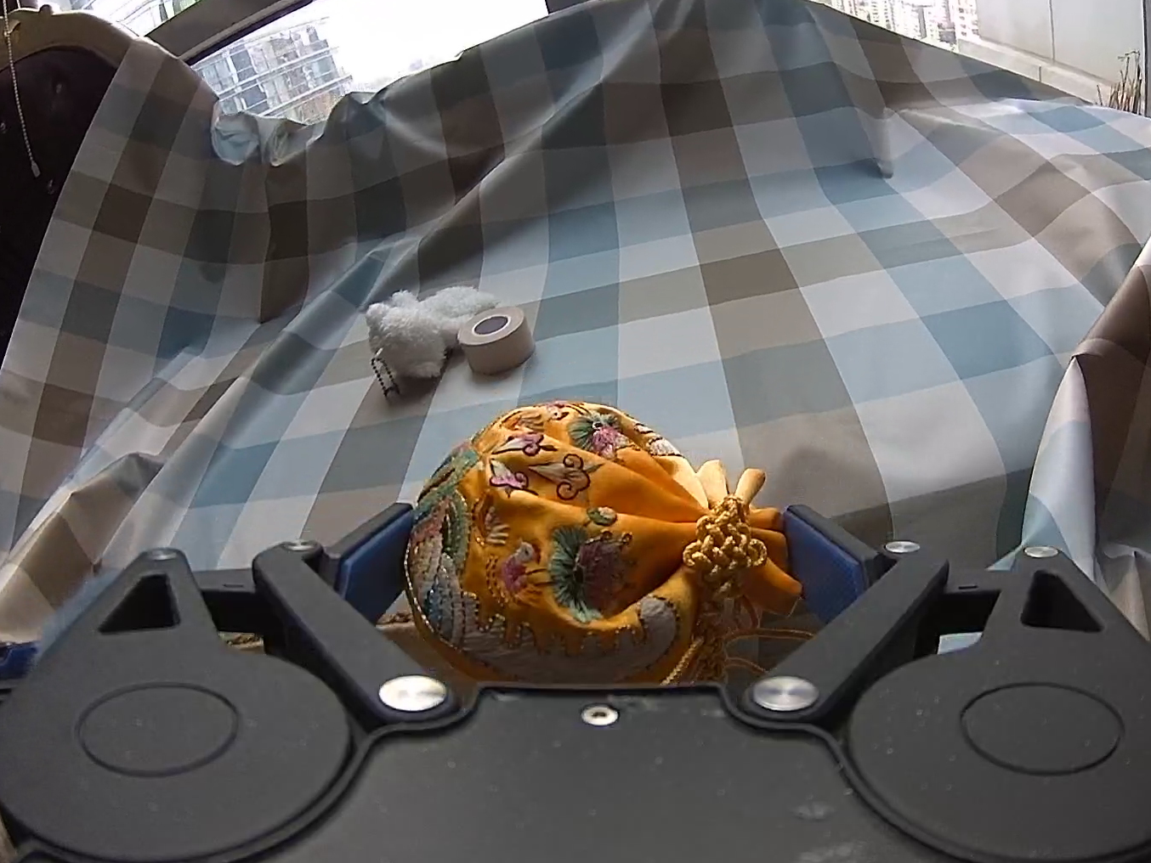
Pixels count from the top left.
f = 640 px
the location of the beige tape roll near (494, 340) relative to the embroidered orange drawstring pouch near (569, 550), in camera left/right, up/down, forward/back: 0.063 m left, 0.049 m up and 0.288 m forward
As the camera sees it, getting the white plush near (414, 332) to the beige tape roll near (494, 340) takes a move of 0.056 m right, 0.006 m down and 0.006 m back.
